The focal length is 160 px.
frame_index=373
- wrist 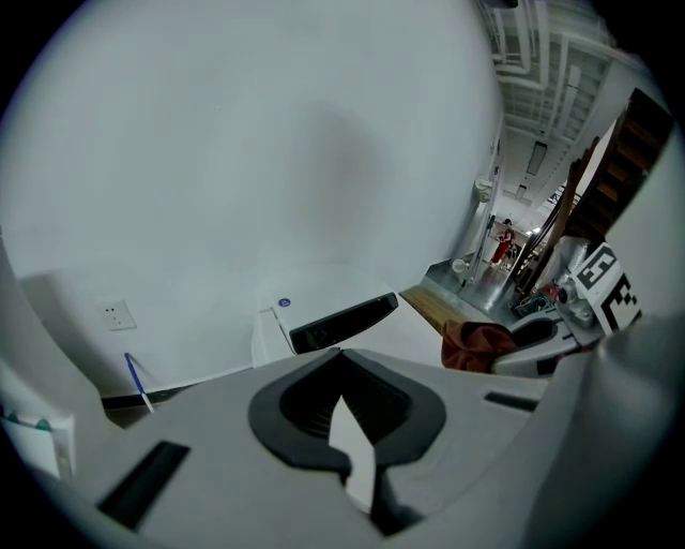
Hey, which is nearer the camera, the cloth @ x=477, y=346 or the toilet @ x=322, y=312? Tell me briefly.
The closer one is the cloth.
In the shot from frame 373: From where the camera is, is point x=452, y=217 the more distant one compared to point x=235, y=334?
yep
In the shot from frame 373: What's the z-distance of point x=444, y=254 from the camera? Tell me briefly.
It's about 141.5 centimeters away.
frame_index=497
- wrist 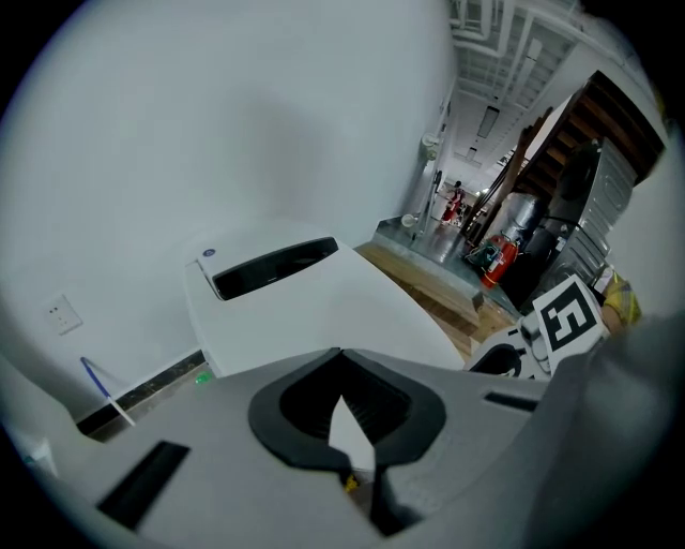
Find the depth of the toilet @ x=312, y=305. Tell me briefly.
The camera is 25.8 centimeters from the toilet @ x=312, y=305.
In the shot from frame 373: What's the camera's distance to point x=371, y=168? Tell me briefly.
Around 42.3 centimeters.
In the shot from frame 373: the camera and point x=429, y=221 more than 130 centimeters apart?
nope
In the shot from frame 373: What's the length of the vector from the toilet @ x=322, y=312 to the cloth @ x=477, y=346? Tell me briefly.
It's about 23.1 centimeters.
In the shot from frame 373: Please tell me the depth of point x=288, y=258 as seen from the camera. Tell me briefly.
That's 41.0 centimeters.
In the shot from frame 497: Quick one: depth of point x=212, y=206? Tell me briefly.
Point x=212, y=206 sits about 30.3 centimeters away.
